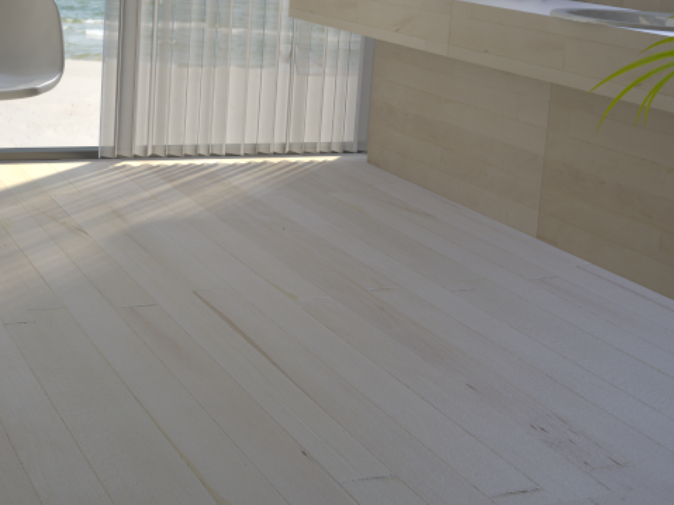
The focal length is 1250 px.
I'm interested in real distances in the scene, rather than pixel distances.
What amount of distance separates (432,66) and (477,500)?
8.62ft

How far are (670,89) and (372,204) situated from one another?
1.66 metres

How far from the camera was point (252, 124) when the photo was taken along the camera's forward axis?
498 centimetres

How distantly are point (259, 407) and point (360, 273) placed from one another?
3.45 ft

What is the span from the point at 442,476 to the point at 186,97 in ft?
9.02

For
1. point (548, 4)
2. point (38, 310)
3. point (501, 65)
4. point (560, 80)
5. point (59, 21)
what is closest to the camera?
point (38, 310)

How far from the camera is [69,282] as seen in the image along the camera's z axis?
3315 millimetres

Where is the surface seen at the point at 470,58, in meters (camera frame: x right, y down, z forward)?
(0.40, -0.58, 3.69)

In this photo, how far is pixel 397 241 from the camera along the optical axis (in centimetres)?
398

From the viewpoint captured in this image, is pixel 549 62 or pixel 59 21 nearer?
pixel 549 62

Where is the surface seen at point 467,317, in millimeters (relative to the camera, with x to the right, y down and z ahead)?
(337, 164, 3290)

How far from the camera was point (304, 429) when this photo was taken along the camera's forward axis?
2.52m

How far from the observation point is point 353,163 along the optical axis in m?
5.13

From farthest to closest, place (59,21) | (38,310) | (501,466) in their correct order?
(59,21) > (38,310) > (501,466)

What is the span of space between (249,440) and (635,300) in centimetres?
151

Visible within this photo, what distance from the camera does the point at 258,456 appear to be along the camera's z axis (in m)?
2.38

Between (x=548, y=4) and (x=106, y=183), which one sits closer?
(x=548, y=4)

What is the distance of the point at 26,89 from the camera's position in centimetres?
394

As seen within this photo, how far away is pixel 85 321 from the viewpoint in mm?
3027

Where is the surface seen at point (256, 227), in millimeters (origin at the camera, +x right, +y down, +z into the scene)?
(-259, -82, 4018)

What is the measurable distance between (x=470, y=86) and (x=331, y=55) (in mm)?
835

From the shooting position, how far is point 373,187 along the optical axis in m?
4.72

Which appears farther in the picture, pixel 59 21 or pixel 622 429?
pixel 59 21
